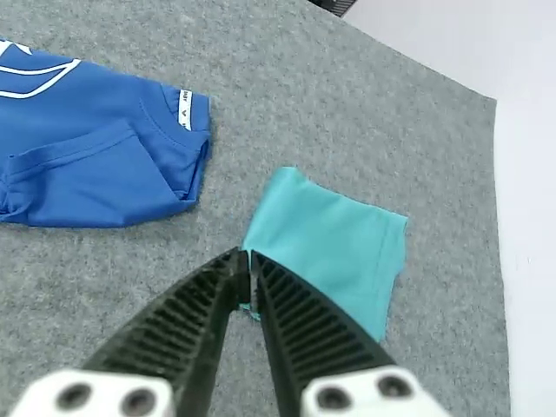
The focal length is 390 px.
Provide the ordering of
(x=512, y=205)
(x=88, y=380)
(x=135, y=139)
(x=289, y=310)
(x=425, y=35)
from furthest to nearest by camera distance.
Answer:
(x=425, y=35) → (x=512, y=205) → (x=135, y=139) → (x=289, y=310) → (x=88, y=380)

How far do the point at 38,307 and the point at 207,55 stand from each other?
0.931 feet

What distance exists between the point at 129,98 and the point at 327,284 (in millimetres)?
249

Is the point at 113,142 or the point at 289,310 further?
the point at 113,142

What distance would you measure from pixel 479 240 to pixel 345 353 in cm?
52.0

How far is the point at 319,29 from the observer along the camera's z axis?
505 mm

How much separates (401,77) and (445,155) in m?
0.124

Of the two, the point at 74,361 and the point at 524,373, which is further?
the point at 524,373

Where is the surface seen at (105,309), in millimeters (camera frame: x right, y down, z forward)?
(-132, 83, 312)

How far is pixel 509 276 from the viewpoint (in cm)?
53.6

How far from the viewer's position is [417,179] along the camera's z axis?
0.513 m

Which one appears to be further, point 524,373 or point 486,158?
point 486,158

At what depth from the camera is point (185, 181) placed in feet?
1.150

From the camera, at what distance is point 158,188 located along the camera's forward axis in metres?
0.335

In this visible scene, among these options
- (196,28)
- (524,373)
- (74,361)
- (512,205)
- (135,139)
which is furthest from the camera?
(512,205)

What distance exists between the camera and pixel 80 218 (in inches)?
12.14

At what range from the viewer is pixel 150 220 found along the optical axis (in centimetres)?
34.1

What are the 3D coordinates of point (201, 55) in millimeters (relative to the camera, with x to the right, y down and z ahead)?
(-75, -155, 414)

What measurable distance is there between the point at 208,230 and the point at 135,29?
210 millimetres

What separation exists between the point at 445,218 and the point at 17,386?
484 mm

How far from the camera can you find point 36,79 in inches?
12.56

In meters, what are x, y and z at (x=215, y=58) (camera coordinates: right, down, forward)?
(-0.061, -0.154, 0.421)

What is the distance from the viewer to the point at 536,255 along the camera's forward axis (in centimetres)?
51.4
